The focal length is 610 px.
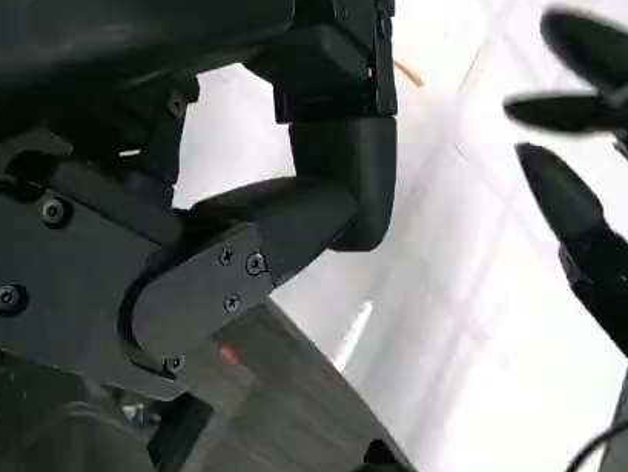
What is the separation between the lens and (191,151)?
0.928ft

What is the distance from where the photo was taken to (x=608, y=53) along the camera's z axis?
0.210 meters

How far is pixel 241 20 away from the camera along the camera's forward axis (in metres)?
0.077

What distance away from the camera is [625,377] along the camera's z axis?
597 mm

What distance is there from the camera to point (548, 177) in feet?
0.765

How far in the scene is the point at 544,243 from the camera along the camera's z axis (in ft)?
1.585

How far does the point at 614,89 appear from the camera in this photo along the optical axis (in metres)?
0.210

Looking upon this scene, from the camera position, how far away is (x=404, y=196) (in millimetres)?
377
